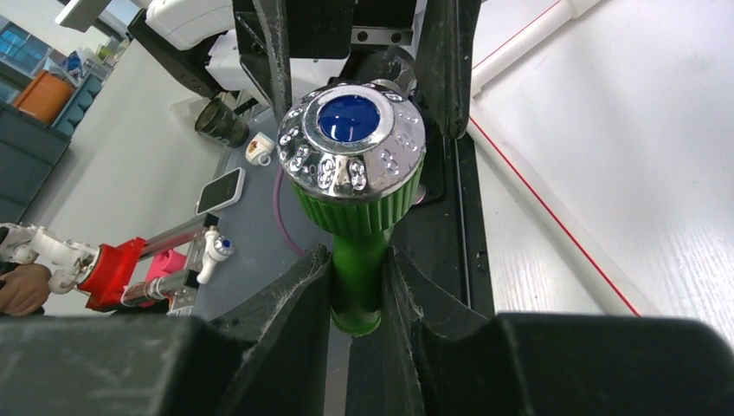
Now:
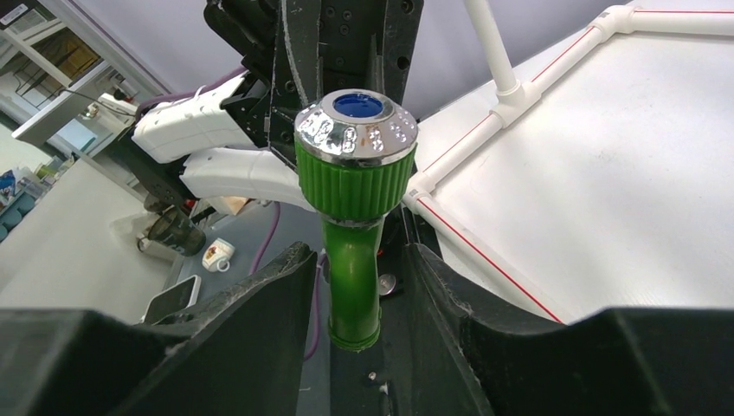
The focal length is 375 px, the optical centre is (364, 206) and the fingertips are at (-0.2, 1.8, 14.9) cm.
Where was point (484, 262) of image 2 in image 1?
[519, 183]
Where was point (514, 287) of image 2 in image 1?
[547, 214]
